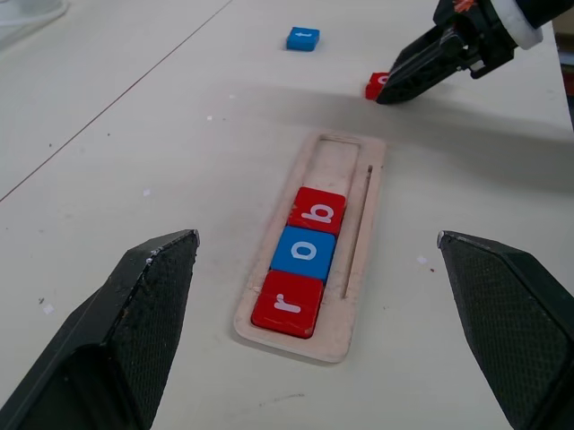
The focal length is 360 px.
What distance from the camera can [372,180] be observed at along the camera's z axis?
23.3 centimetres

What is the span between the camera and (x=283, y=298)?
0.178 meters

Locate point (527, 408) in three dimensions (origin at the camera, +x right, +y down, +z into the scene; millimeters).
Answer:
(46, 36, 66)

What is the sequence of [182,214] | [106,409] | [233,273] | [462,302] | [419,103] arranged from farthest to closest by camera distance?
[419,103] → [182,214] → [233,273] → [462,302] → [106,409]

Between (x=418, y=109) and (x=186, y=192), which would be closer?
(x=186, y=192)

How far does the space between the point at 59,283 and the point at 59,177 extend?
9.0 centimetres

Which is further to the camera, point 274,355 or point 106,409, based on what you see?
point 274,355

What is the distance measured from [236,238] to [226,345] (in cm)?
6.3

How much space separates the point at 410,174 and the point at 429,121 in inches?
2.55

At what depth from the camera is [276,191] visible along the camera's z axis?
9.07 inches

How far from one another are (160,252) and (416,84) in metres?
0.256

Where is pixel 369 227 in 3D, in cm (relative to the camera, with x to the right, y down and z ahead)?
(4.8, 0.6, 20.9)

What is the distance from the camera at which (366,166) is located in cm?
24.2

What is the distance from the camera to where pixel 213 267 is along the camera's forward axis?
0.193 meters

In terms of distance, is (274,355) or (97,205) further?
(97,205)

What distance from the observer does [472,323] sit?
85 mm

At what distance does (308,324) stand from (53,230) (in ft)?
0.543

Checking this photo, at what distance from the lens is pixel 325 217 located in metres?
0.211

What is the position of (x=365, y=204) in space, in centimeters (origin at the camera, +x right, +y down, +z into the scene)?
(4.9, -0.8, 21.9)

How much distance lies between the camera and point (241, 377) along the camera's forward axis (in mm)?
158

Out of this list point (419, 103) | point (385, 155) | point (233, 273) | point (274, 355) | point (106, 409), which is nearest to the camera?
point (106, 409)

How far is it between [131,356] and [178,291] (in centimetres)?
2.3

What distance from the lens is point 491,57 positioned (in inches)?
9.35
